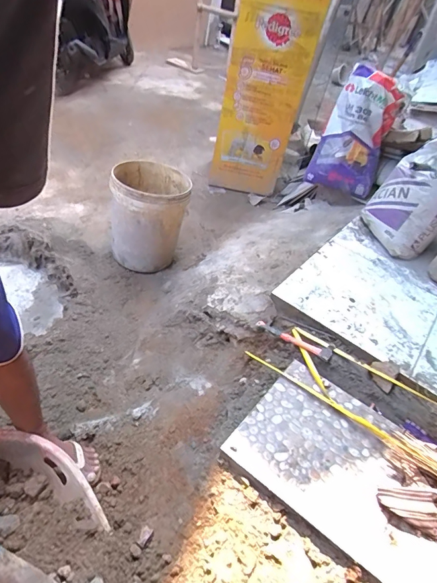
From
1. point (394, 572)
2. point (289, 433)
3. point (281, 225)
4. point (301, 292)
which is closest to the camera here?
point (394, 572)

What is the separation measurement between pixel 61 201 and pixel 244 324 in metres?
1.291

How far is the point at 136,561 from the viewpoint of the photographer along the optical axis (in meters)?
0.802

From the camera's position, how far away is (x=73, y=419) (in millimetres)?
1133

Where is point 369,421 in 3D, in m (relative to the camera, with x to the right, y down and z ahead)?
(0.443, 0.379, 1.114)

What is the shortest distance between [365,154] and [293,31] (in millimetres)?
705

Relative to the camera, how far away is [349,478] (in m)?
0.970

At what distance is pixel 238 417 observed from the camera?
1108mm

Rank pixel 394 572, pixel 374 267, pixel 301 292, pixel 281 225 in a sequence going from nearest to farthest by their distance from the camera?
pixel 394 572 → pixel 301 292 → pixel 374 267 → pixel 281 225

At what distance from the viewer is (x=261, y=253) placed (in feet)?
5.626

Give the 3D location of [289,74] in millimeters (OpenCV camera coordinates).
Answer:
(378, -1162, 2038)

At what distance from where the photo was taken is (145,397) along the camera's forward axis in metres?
1.187

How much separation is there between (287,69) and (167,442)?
1.922 metres

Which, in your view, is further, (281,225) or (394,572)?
(281,225)

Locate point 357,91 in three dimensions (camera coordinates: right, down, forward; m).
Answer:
(0.690, -0.991, 1.883)

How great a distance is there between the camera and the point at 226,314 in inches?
55.61

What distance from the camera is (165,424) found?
1.103m

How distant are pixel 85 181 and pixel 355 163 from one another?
1.564m

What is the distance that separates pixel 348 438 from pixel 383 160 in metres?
1.811

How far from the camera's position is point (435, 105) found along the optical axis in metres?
2.167

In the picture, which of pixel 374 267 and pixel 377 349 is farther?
pixel 374 267

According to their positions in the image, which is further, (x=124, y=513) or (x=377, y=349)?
(x=377, y=349)

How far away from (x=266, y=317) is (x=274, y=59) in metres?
1.443
